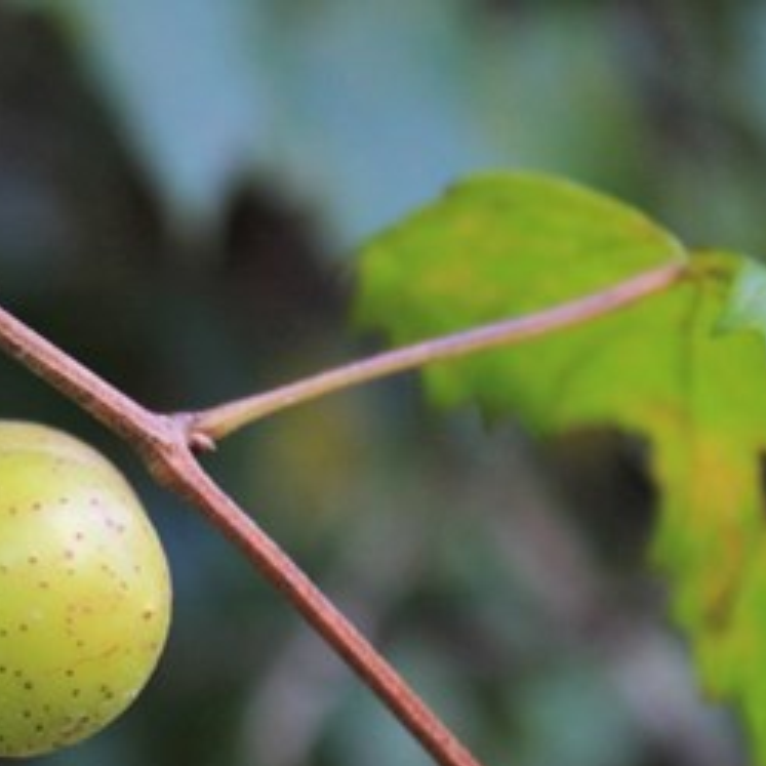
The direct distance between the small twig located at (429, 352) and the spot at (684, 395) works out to 5.1 cm.
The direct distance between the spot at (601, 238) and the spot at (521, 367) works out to 2.9 cm.
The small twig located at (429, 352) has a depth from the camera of 30.6 cm.
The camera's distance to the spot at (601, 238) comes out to 33.2 cm.
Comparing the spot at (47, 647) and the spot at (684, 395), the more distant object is the spot at (684, 395).
